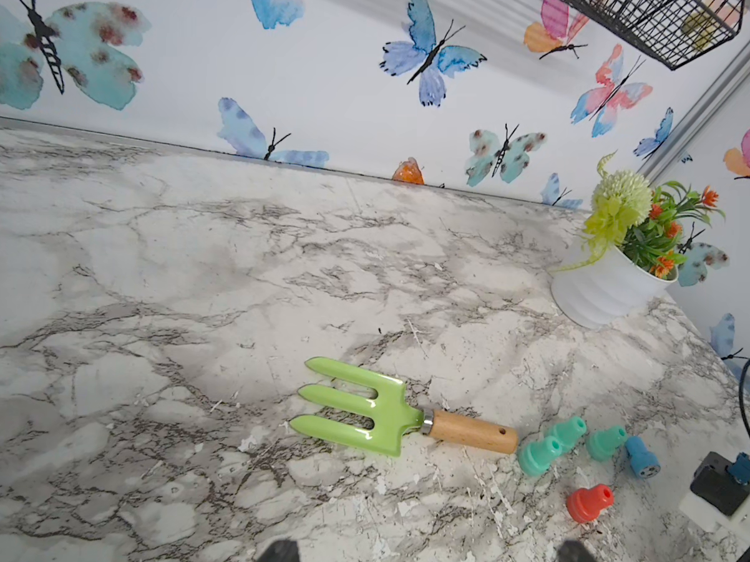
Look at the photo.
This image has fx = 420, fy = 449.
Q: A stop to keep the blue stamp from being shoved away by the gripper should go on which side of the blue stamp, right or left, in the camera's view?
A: right
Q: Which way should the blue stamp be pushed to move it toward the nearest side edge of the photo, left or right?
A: right
